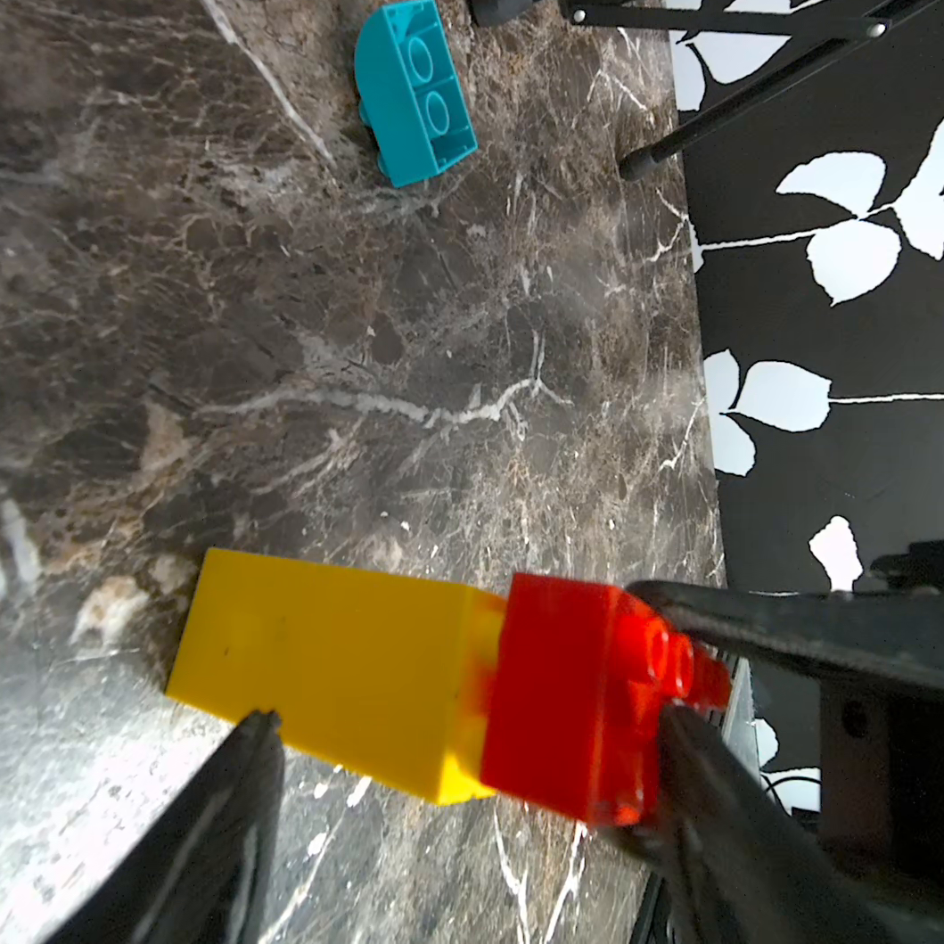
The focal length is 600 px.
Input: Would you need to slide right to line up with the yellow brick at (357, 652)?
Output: No
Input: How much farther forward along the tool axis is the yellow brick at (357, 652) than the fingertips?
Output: 1.7 cm
